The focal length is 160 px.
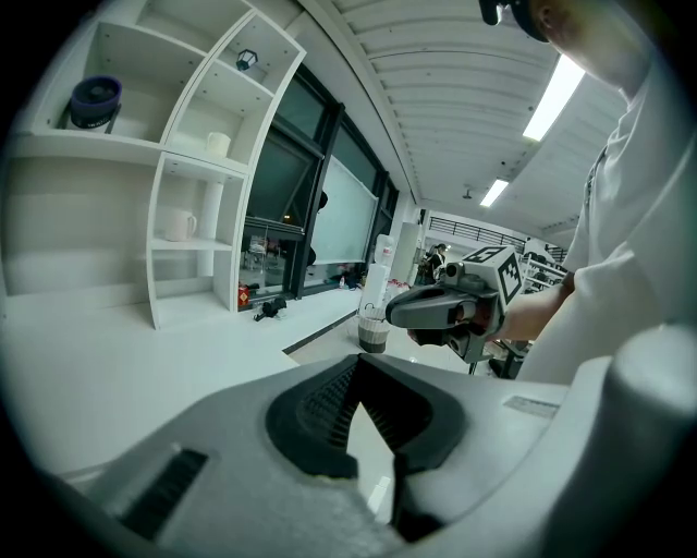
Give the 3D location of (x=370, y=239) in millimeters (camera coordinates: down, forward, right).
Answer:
(-695, 2994, 350)

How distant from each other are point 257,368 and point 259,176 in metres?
1.344

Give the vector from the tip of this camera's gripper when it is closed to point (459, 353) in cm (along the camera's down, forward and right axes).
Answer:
(5.7, 8.8, 14.5)

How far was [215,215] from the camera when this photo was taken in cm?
60.8

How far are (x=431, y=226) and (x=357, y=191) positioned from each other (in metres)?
4.806

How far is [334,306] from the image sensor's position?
192.5cm

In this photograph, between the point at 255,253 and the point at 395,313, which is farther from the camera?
the point at 255,253

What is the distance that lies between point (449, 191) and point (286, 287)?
400.0cm

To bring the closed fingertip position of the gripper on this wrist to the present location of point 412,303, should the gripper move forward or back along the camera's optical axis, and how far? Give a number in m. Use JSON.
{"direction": "forward", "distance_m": 0.070}

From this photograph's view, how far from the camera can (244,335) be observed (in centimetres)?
45.6

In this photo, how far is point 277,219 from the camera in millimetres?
1378

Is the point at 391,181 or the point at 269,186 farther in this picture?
the point at 391,181

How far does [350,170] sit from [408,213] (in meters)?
2.448

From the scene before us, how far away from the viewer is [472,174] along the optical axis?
2.325m

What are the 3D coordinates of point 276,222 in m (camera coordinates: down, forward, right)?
(-0.457, 1.287, -0.645)

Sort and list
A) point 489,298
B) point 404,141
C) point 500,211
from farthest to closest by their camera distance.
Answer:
point 500,211 > point 404,141 > point 489,298

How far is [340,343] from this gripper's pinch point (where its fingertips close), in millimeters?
1818

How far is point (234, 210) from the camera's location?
471 millimetres

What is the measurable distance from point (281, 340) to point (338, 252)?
1.418m

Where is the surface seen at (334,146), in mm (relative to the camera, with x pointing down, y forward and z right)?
(-1547, 1650, -204)

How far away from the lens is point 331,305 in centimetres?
187.7

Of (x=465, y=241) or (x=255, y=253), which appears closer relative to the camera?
(x=255, y=253)

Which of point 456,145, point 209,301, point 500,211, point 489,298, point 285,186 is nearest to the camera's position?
point 489,298

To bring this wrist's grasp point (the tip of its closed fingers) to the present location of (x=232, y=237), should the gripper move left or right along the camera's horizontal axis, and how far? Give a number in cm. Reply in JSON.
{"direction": "left", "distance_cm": 41.7}

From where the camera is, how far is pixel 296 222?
5.053 feet

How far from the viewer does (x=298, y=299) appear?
5.662ft

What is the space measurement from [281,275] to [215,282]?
1122 mm
